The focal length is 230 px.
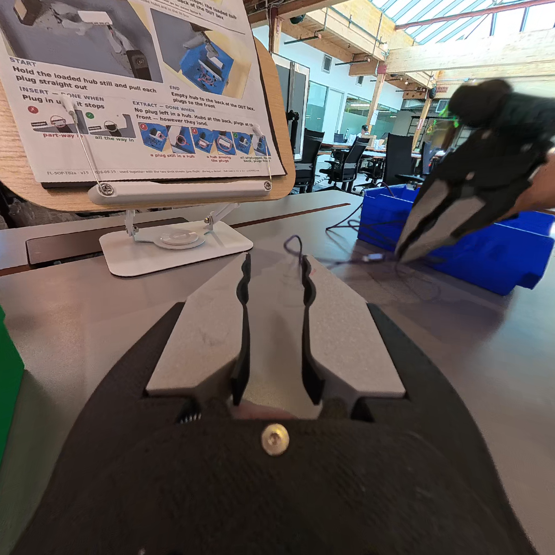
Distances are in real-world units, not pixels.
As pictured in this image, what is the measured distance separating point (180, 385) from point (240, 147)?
1.099 feet

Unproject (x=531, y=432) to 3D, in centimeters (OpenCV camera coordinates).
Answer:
(20.5, 12.4, 18.8)

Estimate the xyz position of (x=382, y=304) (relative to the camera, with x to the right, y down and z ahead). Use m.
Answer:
(0.142, 0.037, 0.316)

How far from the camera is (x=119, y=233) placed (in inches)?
16.22

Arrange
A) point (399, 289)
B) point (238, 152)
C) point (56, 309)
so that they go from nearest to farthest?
point (56, 309)
point (238, 152)
point (399, 289)

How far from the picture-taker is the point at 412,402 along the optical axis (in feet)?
0.20

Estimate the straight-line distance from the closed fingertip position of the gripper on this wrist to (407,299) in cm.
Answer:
26.2

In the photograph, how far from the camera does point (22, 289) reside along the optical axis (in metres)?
0.27

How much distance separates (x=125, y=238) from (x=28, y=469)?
336 mm

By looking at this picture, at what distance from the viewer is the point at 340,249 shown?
18.18 inches

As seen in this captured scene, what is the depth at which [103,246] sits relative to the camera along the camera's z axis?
370 millimetres

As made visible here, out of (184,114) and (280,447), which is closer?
(280,447)

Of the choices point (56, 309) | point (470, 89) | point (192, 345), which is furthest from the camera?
point (56, 309)

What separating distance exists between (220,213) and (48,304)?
0.27 m

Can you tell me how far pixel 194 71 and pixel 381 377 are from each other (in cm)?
38.6

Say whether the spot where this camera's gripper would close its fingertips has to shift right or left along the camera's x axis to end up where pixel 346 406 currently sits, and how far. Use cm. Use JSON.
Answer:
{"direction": "right", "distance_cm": 1.8}

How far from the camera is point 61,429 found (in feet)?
0.52

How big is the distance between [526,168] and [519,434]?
0.23 m

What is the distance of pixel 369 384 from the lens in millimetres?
64

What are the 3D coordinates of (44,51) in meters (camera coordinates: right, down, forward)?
(-0.215, -0.208, 0.214)

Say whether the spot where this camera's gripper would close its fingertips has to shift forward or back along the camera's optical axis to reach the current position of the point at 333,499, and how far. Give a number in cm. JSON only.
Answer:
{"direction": "back", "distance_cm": 11.0}

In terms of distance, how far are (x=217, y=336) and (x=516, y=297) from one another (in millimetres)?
494

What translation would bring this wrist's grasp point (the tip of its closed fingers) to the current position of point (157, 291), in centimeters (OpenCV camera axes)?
(-15.2, 3.2, 14.3)

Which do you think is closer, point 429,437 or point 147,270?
point 429,437

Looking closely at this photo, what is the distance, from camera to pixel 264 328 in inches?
10.12

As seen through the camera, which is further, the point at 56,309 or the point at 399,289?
the point at 399,289

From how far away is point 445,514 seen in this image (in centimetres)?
4.0
